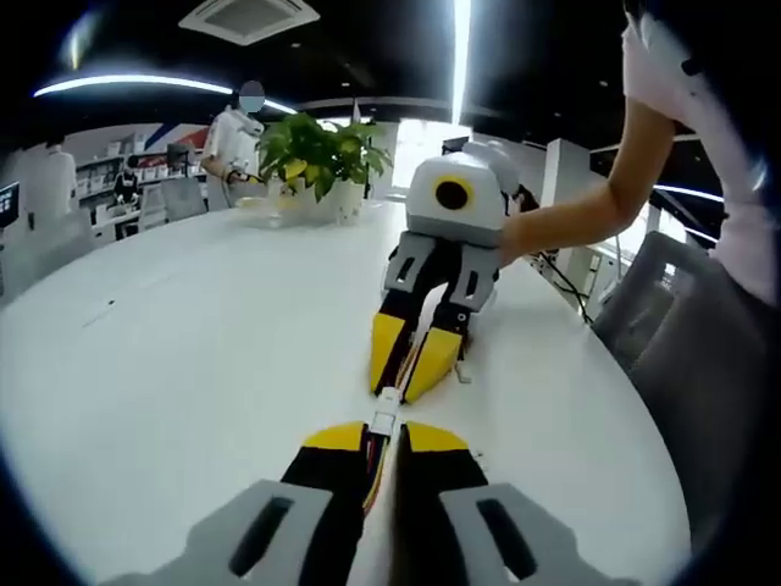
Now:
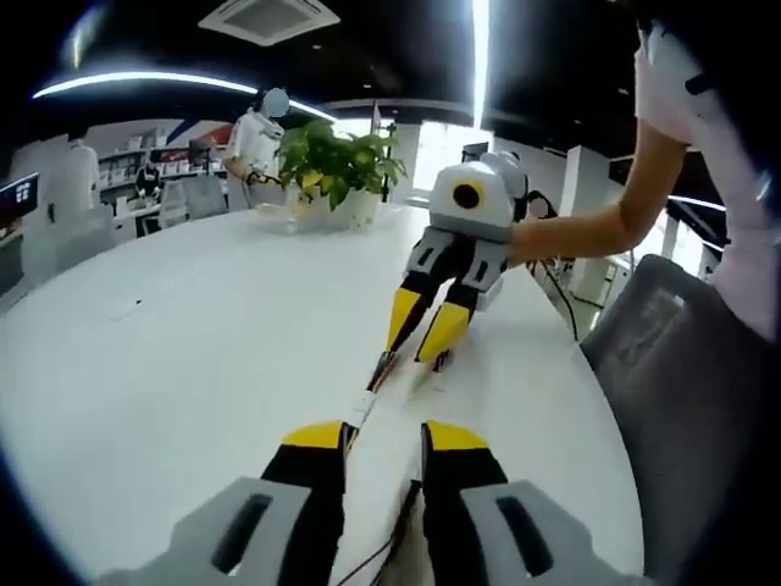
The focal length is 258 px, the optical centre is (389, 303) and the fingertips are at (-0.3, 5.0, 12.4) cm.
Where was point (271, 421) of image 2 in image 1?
[267, 420]
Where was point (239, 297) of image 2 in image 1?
[221, 292]
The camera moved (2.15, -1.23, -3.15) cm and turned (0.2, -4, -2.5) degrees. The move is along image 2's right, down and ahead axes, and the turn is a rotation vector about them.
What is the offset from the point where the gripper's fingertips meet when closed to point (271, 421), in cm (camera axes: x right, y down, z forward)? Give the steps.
Match in image 1: (267, 420)
Lens distortion: too large to triangulate
Depth ≈ 14.8 cm
Right of the camera ≈ -8.0 cm
Down from the camera ≈ 8.0 cm
Offset = (right, down, depth) - fingertips = (-8.0, 8.0, 14.8) - (-0.3, 5.0, 12.4) = (-7.7, 3.0, 2.4) cm
If I closed now, would that point be between the fingertips? no
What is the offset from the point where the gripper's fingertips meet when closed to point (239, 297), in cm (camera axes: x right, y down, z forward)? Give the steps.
Match in image 1: (221, 292)
Lens distortion: too large to triangulate
Depth ≈ 29.6 cm
Right of the camera ≈ -19.5 cm
Down from the camera ≈ -0.8 cm
Offset = (right, down, depth) - fingertips = (-19.5, -0.8, 29.6) - (-0.3, 5.0, 12.4) = (-19.2, -5.8, 17.2) cm
If I closed now, would that point be between the fingertips? no
